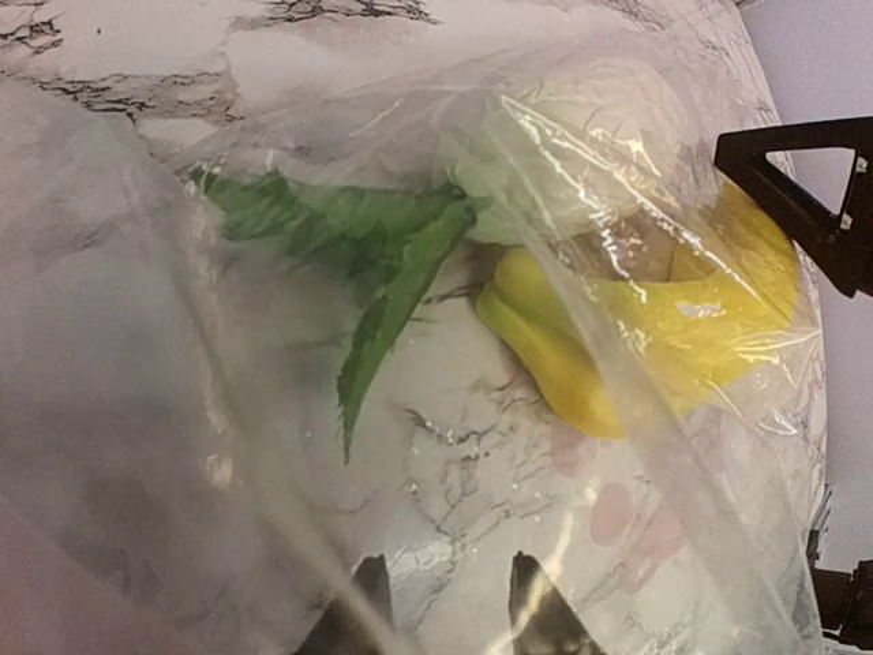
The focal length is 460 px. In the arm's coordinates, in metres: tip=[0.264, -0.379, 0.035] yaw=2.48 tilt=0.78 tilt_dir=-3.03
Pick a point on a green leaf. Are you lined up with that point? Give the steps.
Green leaf: pixel (434, 242)
Spot straight below the gripper: (392, 544)
Gap right in the image: about 0.006 m
Gap up in the image: about 0.078 m
Image right, in the arm's axes = (cos(yaw), sin(yaw)) = (cos(2.48), sin(2.48)) = (-0.789, 0.614)
Image up, in the arm's axes = (-sin(yaw), cos(yaw)) = (-0.614, -0.789)
Move = gap right * image right + gap up * image up = 0.006 * (-0.789, 0.614) + 0.078 * (-0.614, -0.789) = (-0.053, -0.058) m
Goal = tip + move = (0.264, -0.379) + (-0.053, -0.058) = (0.211, -0.437) m
Distance to move = sqrt((-0.053)^2 + (-0.058)^2) = 0.079 m
Lined up (within 0.02 m)? 0.079 >= 0.02, so no
